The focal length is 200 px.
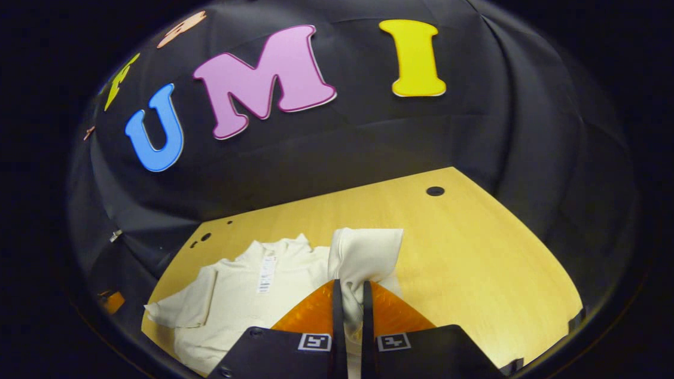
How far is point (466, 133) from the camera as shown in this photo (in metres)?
0.518

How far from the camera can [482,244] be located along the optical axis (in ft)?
0.874

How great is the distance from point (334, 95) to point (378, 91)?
0.119 meters

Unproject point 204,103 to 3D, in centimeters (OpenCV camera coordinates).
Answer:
(-39.3, -29.4, 41.2)

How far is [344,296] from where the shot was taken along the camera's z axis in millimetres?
111

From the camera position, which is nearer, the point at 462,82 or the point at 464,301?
the point at 464,301

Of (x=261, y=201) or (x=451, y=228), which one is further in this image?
(x=261, y=201)

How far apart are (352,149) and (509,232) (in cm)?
47.9

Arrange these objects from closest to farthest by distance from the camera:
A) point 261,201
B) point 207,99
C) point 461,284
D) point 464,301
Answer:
point 464,301 → point 461,284 → point 207,99 → point 261,201

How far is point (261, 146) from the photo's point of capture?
530 mm

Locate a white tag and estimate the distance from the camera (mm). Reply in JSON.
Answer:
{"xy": [267, 274], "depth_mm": 363}

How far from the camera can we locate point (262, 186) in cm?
61.9

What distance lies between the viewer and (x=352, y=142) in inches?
21.36

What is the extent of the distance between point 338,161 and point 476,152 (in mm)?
488

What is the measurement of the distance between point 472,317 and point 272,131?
0.640 meters

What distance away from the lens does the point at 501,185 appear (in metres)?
0.507

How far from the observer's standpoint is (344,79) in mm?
427

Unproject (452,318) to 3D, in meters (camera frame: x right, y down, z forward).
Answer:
(0.157, 0.199, 0.169)

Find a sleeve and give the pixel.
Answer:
(367, 255)
